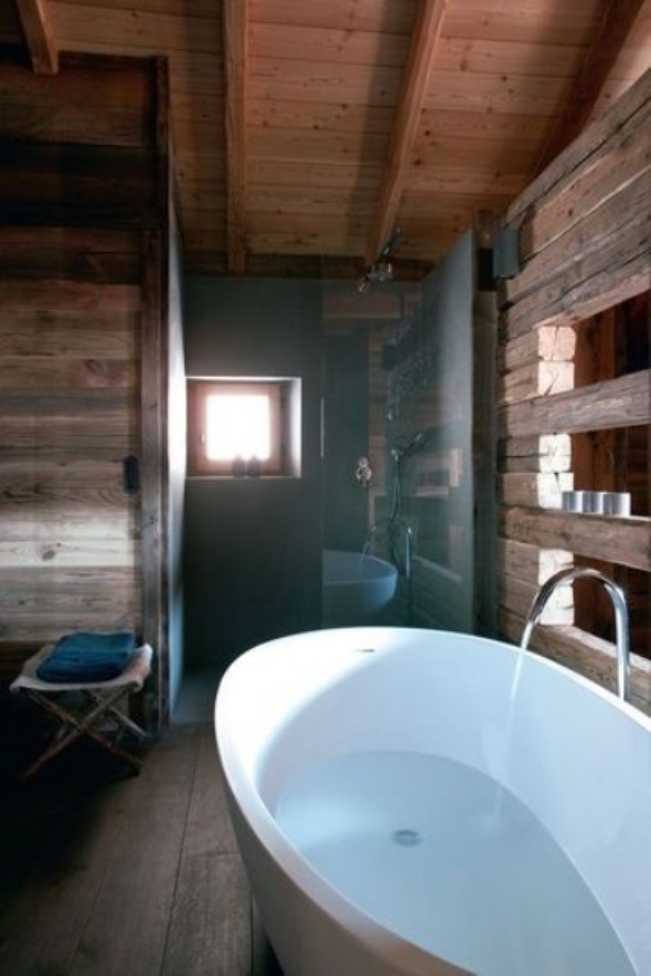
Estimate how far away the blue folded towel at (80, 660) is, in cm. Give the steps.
Edge pixels: (42, 660), (134, 657)
Physical size ≈ 34.8 cm
Size in pixels = √((134 - 42)² + (660 - 657)²) = 92 px
Focal length ≈ 620 px
Distance from the camera = focal length · physical size / size in pixels = 620 · 34.8 / 92 = 234.5 cm
